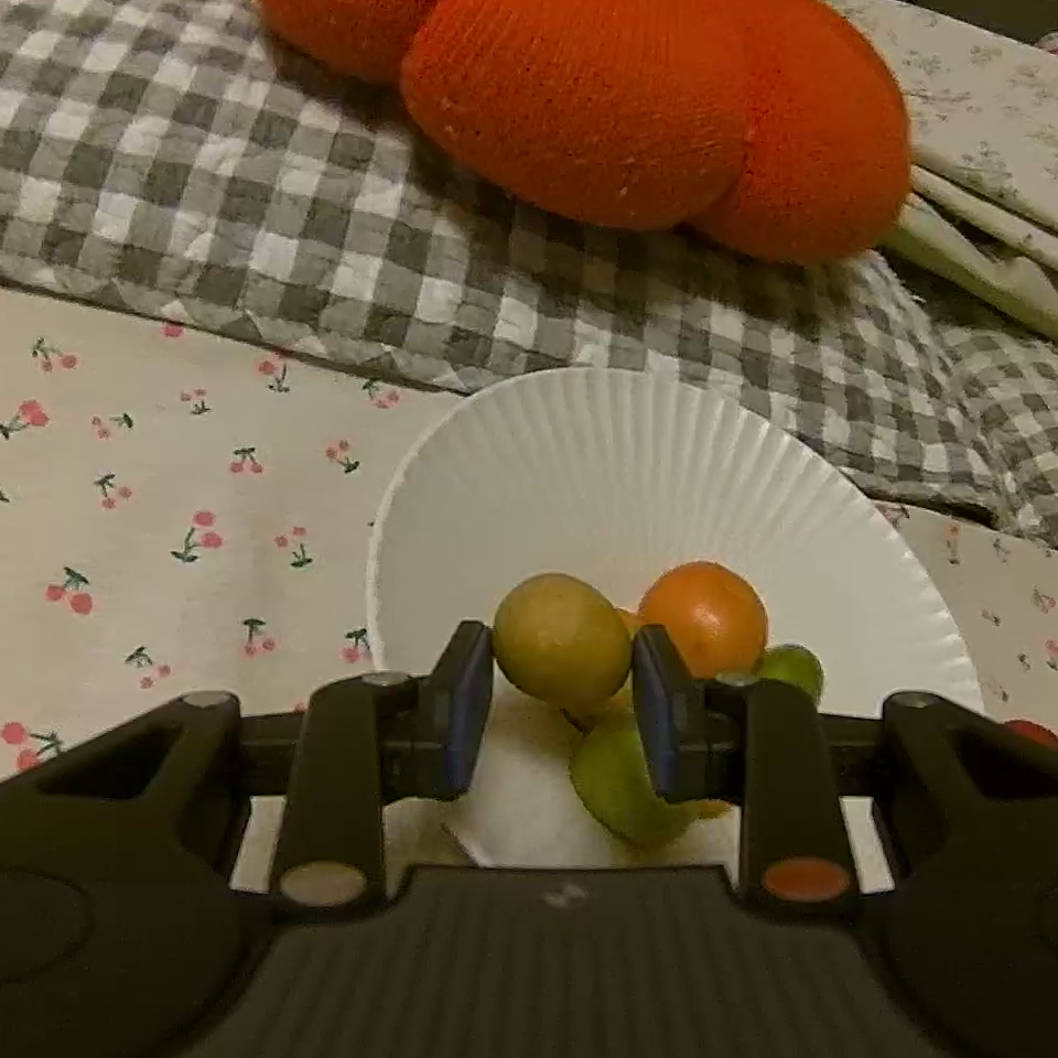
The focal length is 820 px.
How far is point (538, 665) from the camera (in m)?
0.152
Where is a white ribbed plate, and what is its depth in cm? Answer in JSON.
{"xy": [602, 476], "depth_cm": 28.0}
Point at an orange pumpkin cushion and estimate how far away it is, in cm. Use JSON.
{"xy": [632, 83], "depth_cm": 26.4}
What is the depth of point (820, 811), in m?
0.072
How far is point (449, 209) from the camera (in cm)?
30.6
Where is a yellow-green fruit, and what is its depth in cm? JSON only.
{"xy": [559, 630], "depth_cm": 15.3}
